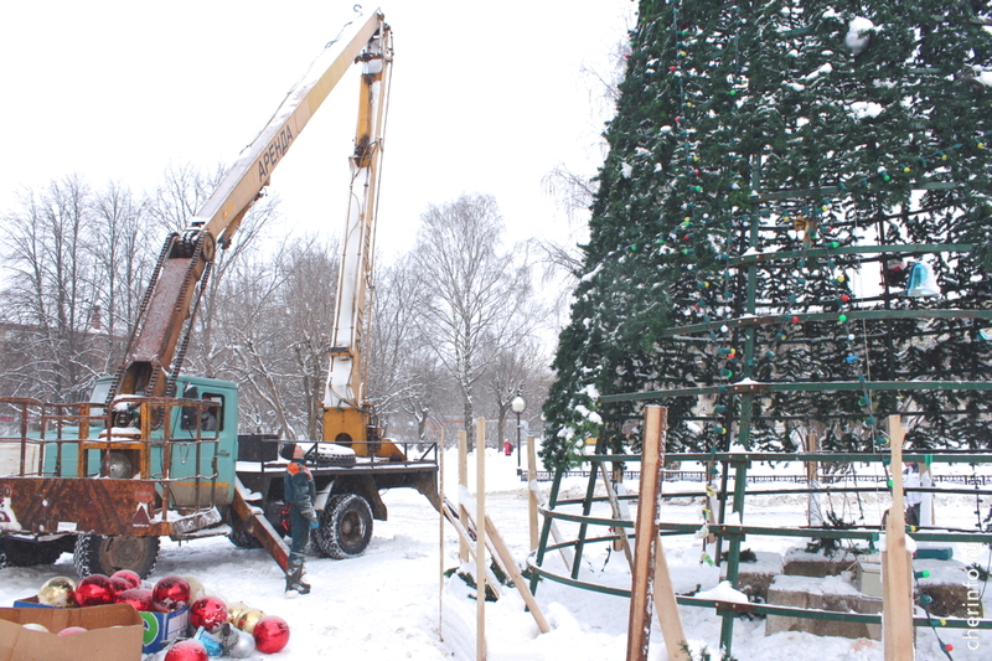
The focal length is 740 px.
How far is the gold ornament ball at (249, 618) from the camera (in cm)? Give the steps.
Edges: (256, 608), (241, 630)
Actual size ≈ 22.4 cm
Size in the image = √((256 − 241)² + (630 − 608)²) = 27 px
Distance = focal length × actual size ÷ size in the image = 740 × 22.4 ÷ 27 = 613.9 cm
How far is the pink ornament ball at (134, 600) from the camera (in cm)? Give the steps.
Edges: (115, 600), (152, 600)
Actual size ≈ 29.8 cm
Size in the image = 152 − 115 = 37 px
Distance = focal length × actual size ÷ size in the image = 740 × 29.8 ÷ 37 = 596.0 cm
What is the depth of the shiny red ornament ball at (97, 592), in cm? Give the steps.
Edges: (75, 592), (115, 592)
Actual size ≈ 31.0 cm
Size in the image = 115 − 75 = 40 px
Distance = focal length × actual size ÷ size in the image = 740 × 31.0 ÷ 40 = 573.5 cm
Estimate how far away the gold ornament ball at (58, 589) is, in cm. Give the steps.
Edges: (38, 592), (74, 592)
Actual size ≈ 27.7 cm
Size in the image = 74 − 38 = 36 px
Distance = focal length × actual size ÷ size in the image = 740 × 27.7 ÷ 36 = 569.4 cm
